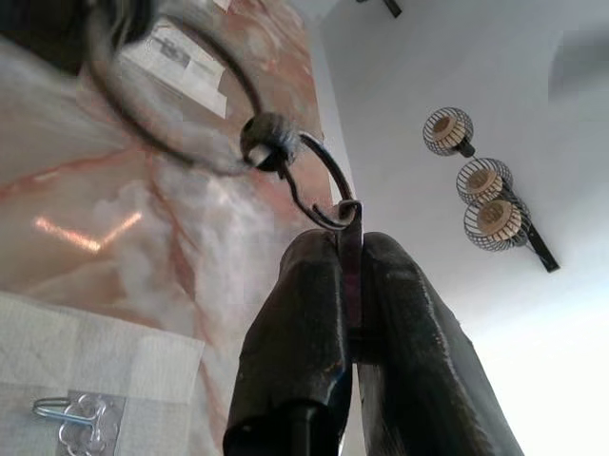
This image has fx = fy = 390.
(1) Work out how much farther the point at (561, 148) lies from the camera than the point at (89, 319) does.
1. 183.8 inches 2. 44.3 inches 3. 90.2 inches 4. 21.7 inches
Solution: 4.
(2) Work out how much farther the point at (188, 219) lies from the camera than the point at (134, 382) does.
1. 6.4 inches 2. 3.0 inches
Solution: 2.
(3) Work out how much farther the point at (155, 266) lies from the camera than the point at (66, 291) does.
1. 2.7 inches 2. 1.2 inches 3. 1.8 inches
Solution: 3.
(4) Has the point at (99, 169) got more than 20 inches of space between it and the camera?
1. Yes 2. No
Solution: 2.
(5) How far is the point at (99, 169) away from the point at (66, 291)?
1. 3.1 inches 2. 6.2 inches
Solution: 1.
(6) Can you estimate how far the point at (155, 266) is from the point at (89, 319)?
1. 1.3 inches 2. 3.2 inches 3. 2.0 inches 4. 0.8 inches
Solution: 3.
